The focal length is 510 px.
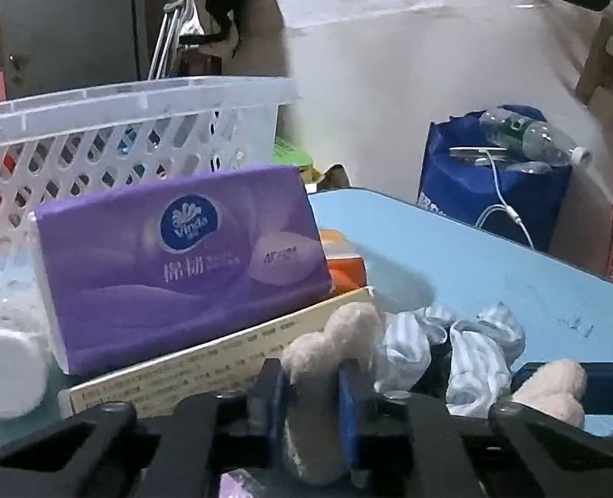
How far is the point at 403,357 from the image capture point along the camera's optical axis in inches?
6.87

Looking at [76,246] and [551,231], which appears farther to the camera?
[551,231]

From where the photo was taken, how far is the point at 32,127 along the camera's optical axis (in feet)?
0.716

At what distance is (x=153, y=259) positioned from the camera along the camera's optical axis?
189 millimetres

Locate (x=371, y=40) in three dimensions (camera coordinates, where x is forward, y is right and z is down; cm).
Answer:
(104.9, 14.3, -45.9)

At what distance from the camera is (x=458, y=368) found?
170 millimetres

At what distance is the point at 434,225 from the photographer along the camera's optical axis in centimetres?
43.9

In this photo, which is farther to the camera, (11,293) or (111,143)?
(111,143)

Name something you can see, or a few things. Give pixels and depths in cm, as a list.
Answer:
- long cream box (221,365): 16.4 cm
- blue table (481,263): 36.0 cm
- white plastic basket (70,153): 24.6 cm
- white-capped bottle (1,372): 18.0 cm
- purple tissue pack (180,263): 19.4 cm
- blue bag (460,187): 74.5 cm

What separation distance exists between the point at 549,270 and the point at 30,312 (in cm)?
33.7

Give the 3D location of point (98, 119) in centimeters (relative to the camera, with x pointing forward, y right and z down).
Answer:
(23.6, -10.4, -6.5)

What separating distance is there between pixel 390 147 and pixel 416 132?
0.091 metres

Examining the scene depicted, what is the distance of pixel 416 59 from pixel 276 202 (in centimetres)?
85.2

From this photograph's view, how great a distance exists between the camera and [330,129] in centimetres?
126.8

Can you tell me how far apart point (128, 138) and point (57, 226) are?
0.101 metres

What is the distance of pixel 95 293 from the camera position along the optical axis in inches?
6.89

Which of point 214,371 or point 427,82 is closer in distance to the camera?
point 214,371

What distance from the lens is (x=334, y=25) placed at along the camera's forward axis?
114.5 centimetres
